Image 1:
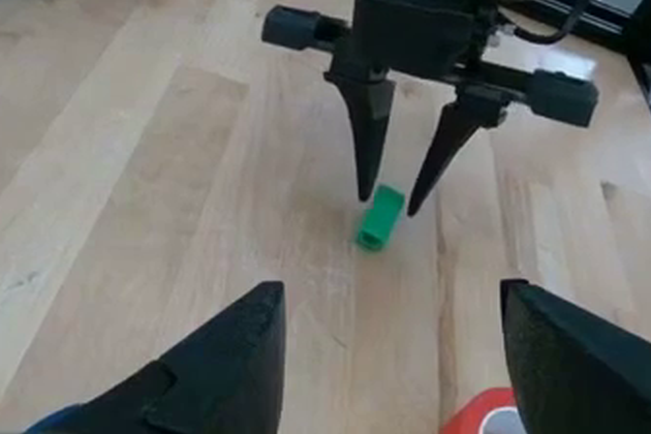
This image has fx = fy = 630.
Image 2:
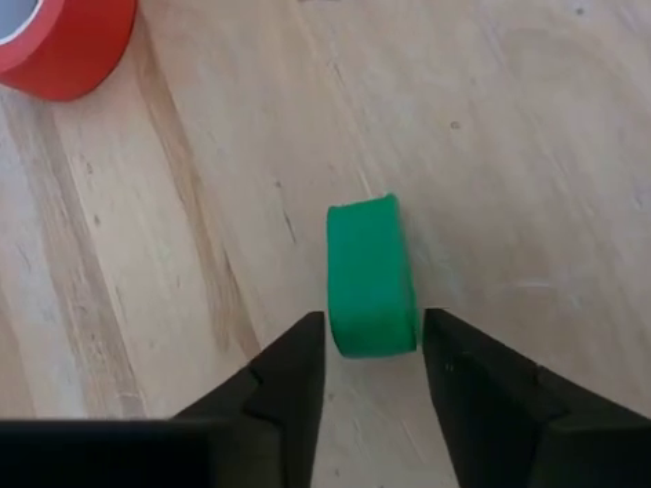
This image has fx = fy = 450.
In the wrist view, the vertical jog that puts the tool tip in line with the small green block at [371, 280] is 15 mm up.
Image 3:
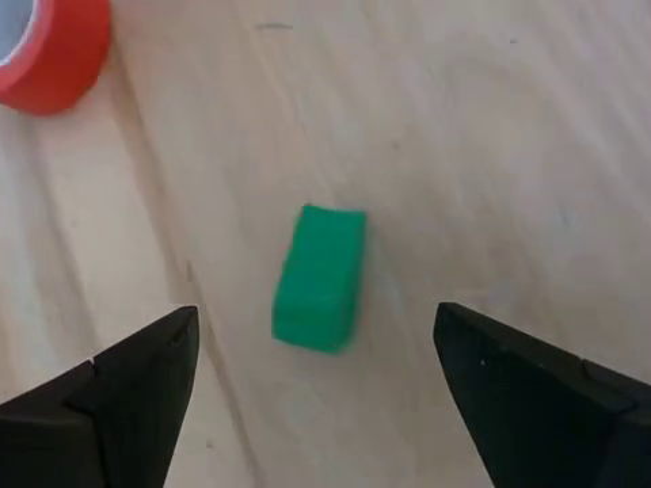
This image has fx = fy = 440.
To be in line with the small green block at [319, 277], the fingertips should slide 1 mm to the right.
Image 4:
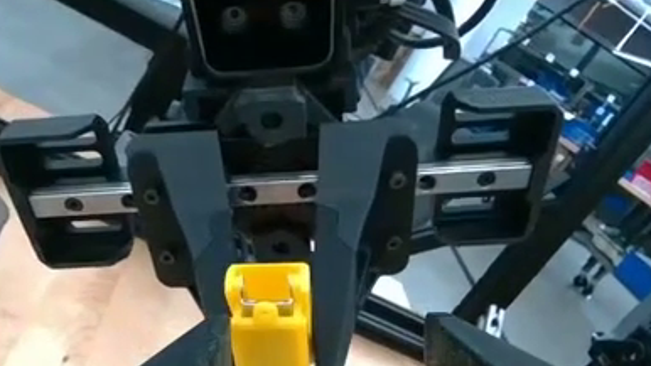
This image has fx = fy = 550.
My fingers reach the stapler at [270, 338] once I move 11 mm to the left, 2 mm down and 0 mm forward.
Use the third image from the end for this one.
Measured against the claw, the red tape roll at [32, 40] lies left.
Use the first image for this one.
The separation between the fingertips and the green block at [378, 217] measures 249 mm.
